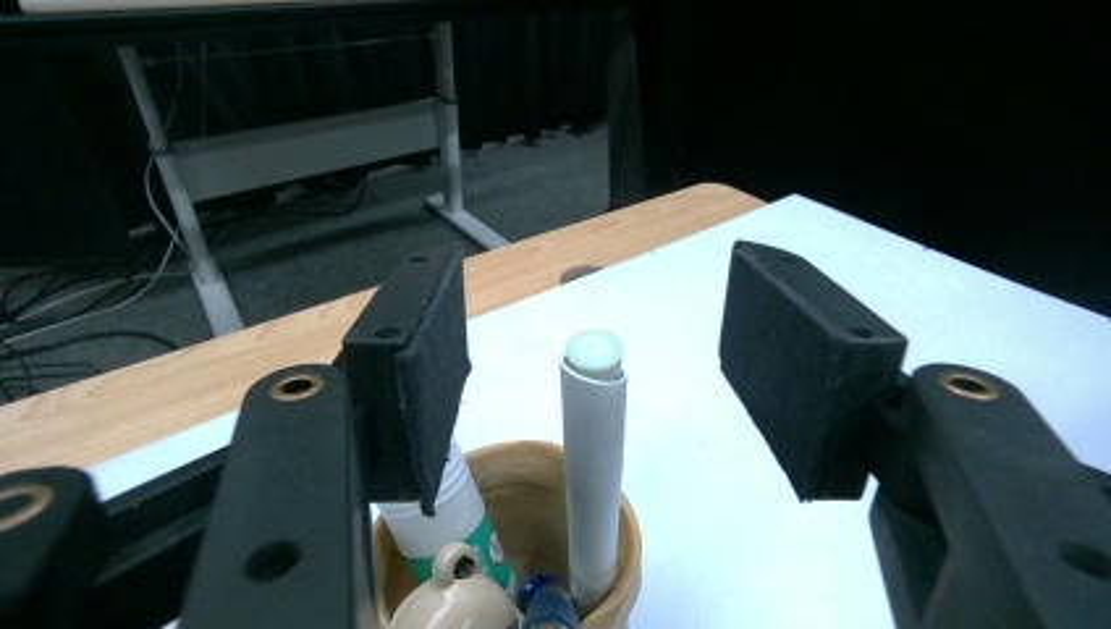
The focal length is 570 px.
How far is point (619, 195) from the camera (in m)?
1.544
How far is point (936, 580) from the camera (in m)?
0.064
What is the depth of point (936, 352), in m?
0.358
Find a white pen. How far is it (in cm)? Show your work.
Pixel: (596, 459)
Endpoints: (567, 469), (622, 469)
Size in the image = 622 - 567 = 55 px
True size ≈ 1.1 cm
Distance = focal length × true size / size in the image = 570 × 1.1 / 55 = 11.4 cm
